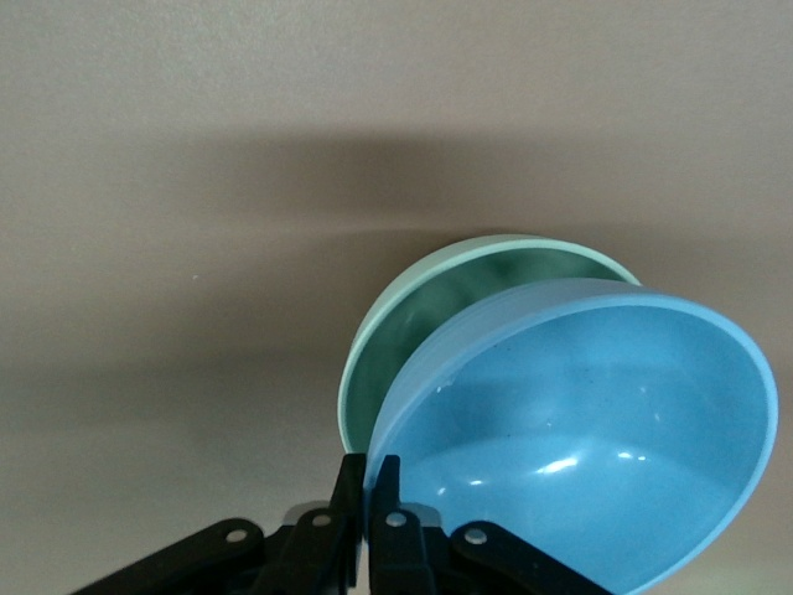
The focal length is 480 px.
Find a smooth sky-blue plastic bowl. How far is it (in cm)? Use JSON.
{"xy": [592, 415], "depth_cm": 18.8}
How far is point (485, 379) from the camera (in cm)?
18.1
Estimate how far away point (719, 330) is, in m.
0.137
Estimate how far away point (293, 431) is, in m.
0.252
